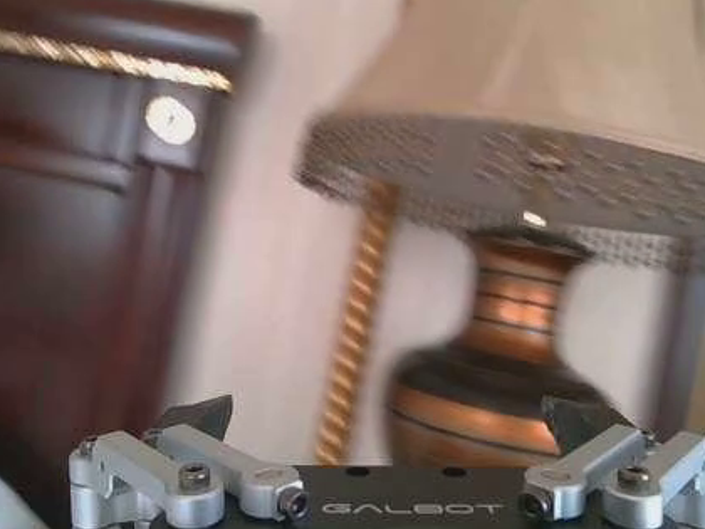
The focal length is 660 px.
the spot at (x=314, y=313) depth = 760 mm
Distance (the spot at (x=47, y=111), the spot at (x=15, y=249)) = 157 mm
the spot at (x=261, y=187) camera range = 768 mm
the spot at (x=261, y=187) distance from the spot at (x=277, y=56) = 156 mm
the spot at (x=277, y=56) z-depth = 772 mm
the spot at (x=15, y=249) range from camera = 733 mm
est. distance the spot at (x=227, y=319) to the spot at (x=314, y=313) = 101 mm
